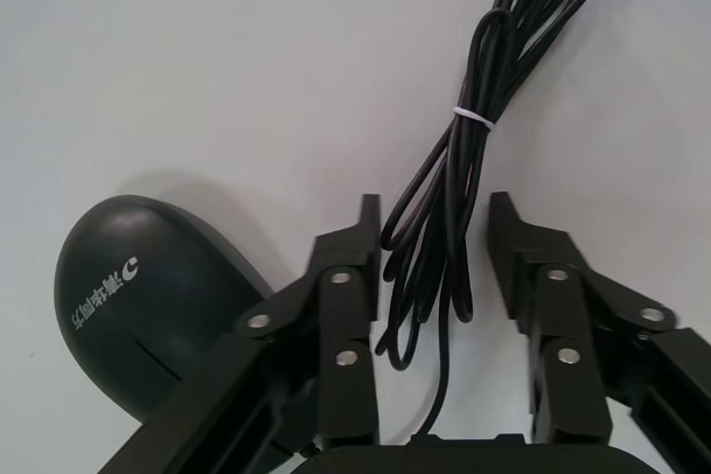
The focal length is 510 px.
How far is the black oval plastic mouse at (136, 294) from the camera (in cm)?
18.7
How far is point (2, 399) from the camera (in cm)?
22.4
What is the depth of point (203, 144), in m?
0.198
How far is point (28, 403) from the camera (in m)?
0.221
